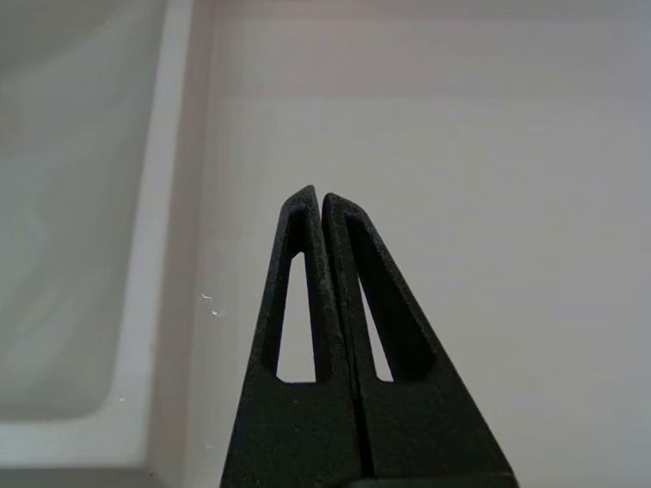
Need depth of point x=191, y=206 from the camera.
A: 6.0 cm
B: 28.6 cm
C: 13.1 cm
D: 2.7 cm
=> B
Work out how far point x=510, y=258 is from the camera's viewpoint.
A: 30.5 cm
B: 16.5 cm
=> A
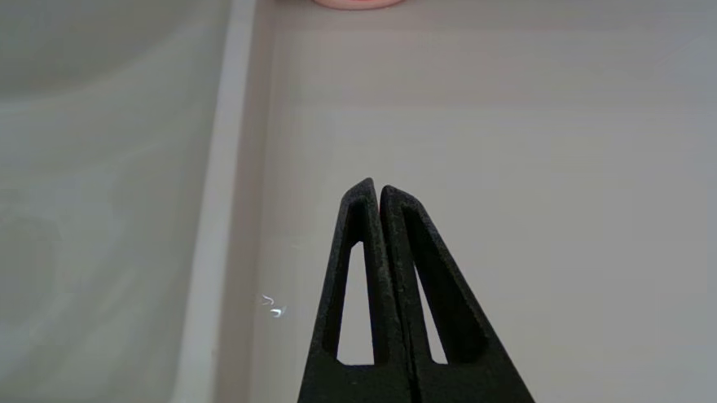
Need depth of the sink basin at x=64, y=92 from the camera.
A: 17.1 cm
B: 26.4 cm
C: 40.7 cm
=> C
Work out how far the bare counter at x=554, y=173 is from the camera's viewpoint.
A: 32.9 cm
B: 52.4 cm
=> A
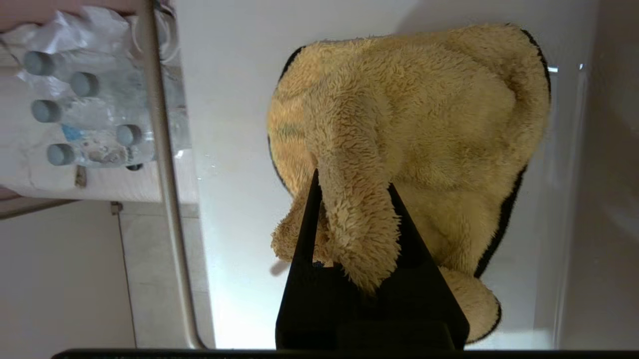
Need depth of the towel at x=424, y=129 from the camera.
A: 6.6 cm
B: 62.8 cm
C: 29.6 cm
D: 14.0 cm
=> D
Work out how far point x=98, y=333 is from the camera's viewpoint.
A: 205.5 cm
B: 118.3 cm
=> B
